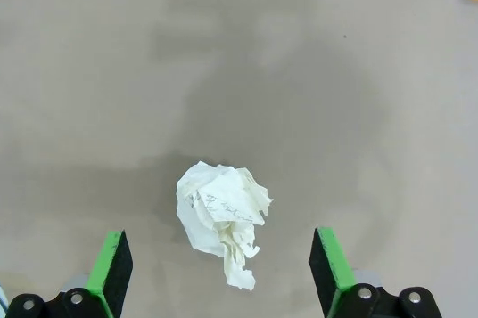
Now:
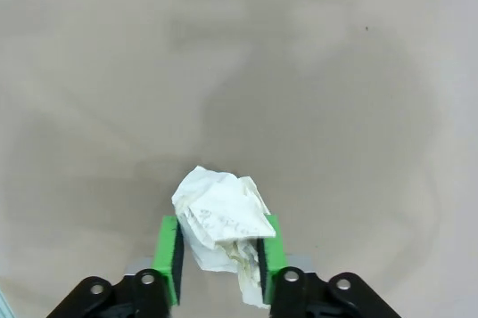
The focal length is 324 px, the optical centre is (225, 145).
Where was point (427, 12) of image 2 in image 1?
[392, 22]
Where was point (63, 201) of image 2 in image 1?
[72, 192]
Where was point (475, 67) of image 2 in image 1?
[436, 67]
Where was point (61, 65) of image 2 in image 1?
[76, 66]
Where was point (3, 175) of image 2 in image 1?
[12, 170]
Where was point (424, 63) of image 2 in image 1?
[390, 65]
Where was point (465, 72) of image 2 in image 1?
[427, 72]
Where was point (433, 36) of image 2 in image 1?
[398, 42]
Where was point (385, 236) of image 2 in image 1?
[363, 217]
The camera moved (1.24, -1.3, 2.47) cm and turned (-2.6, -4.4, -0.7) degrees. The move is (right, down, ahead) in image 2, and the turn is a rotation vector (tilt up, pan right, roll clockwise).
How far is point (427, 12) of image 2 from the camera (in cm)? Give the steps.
Match in image 1: (392, 22)
Lens distortion: too large to triangulate
Depth by eye ≈ 12.7 cm
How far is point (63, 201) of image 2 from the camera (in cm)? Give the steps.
Match in image 1: (72, 192)
Lens distortion: too large to triangulate
Depth by eye ≈ 17.5 cm
